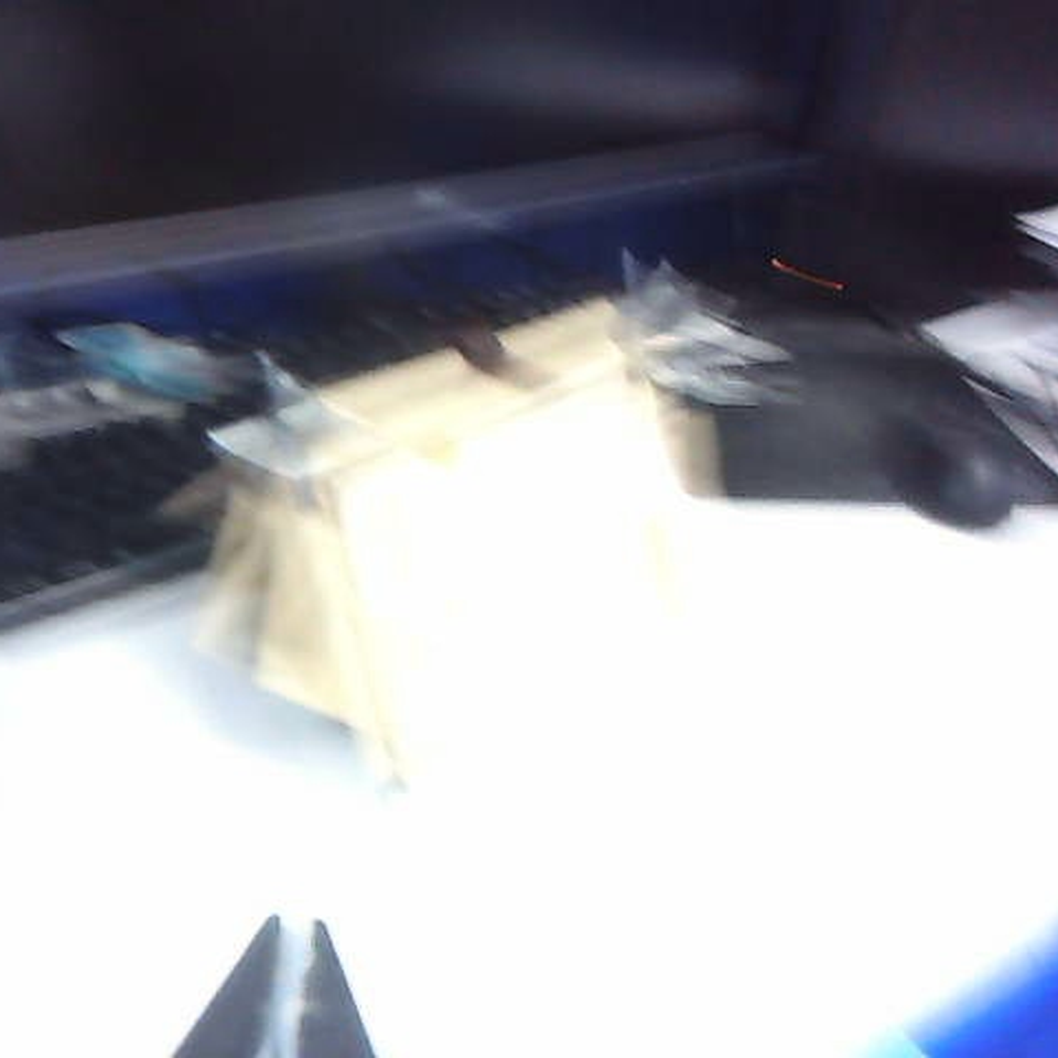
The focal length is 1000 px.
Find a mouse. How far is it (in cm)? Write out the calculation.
Location: (944, 474)
Edge pixels: (881, 458), (1013, 496)
Size in the image = √((1013 - 881)² + (496 - 458)²) = 137 px
Actual size ≈ 7.8 cm
Depth = focal length · actual size / size in the image = 1000 · 7.8 / 137 = 56.9 cm
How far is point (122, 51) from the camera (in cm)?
45.5
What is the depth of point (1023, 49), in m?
0.684
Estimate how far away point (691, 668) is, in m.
0.461
